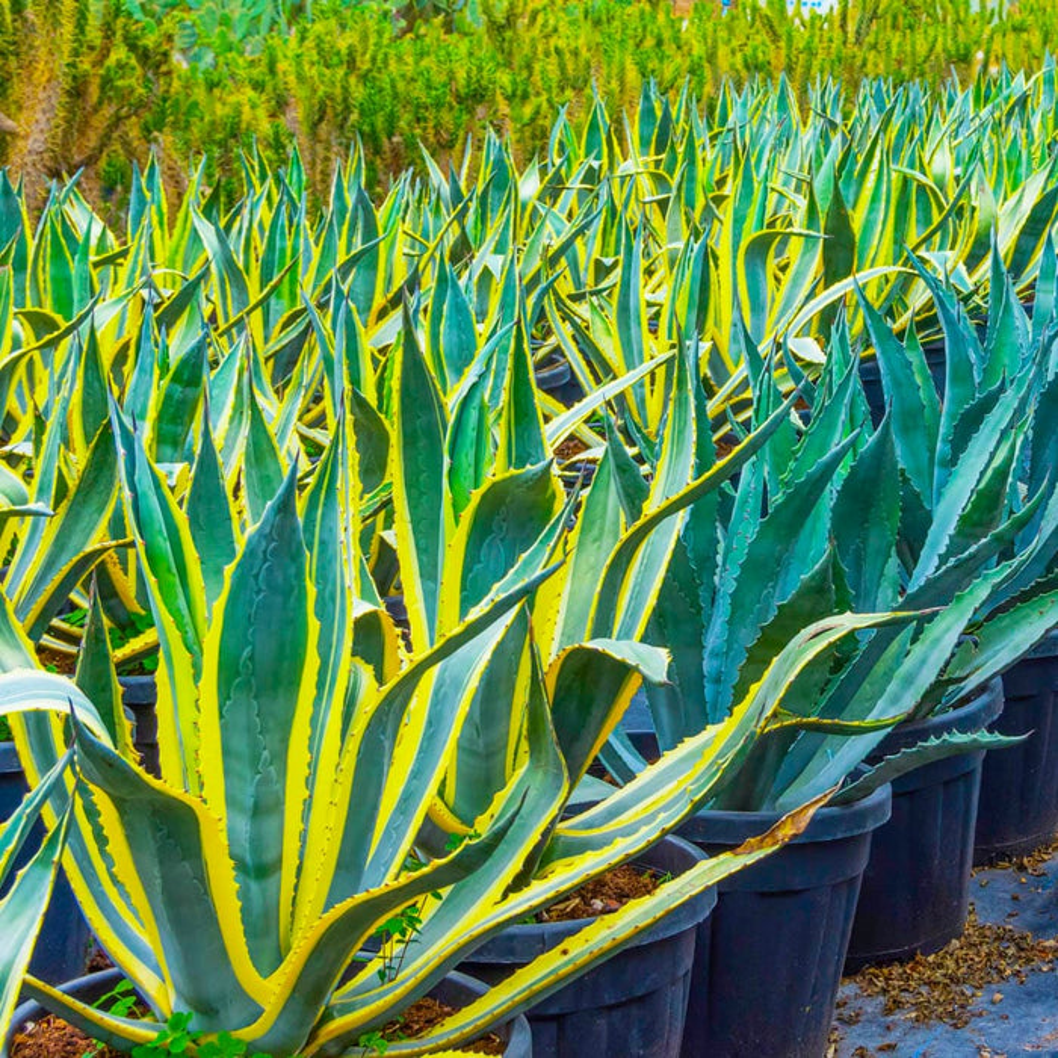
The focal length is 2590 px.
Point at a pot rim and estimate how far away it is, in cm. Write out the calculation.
Location: (573, 925)
Edges: (464, 959), (712, 886)
Apparent size = √((712 − 464)² + (959 − 886)²) = 259 px
Physical size ≈ 25.3 cm
Distance from the camera = focal length × physical size / apparent size = 2590 × 25.3 / 259 = 253.0 cm
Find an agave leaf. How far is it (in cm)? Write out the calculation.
Location: (922, 759)
Edges: (832, 800), (1027, 735)
Apparent size = √((1027 − 832)² + (800 − 735)²) = 206 px
Physical size ≈ 22.8 cm
Distance from the camera = focal length × physical size / apparent size = 2590 × 22.8 / 206 = 286.7 cm
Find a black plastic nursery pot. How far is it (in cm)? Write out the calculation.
Location: (924, 845)
Edges: (890, 960), (996, 679)
Apparent size = √((996 − 890)² + (960 − 679)²) = 300 px
Physical size ≈ 37.1 cm
Distance from the camera = focal length × physical size / apparent size = 2590 × 37.1 / 300 = 320.3 cm
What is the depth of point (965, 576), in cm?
294.8
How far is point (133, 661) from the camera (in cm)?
321.2
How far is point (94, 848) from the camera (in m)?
2.408
